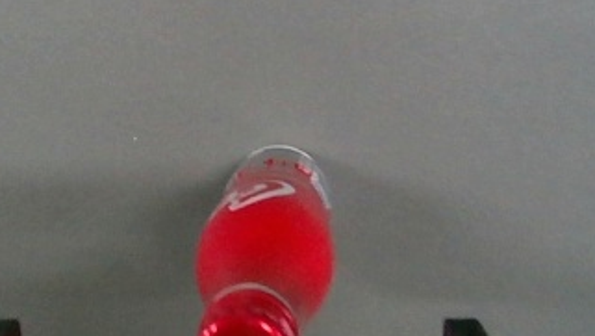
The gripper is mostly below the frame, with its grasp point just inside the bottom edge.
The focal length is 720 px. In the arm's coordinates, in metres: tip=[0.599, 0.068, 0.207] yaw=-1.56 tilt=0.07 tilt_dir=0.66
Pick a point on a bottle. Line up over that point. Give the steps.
Bottle: pixel (264, 253)
Spot straight below the gripper: (256, 218)
Gap right in the image ≈ 0.004 m
Gap up in the image ≈ -0.007 m
Image right, in the arm's axes = (cos(yaw), sin(yaw)) = (cos(-1.56), sin(-1.56)) = (0.011, -1.000)
Image up, in the arm's axes = (-sin(yaw), cos(yaw)) = (1.000, 0.011)
Move = gap right * image right + gap up * image up = 0.004 * (0.011, -1.000) + (-0.007) * (1.000, 0.011) = (-0.007, -0.004) m
Target = tip + move = (0.599, 0.068) + (-0.007, -0.004) = (0.592, 0.064) m
Distance to move = sqrt((-0.007)^2 + (-0.004)^2) = 0.008 m
Lined up already (within 0.02 m)? 0.008 < 0.02, so yes
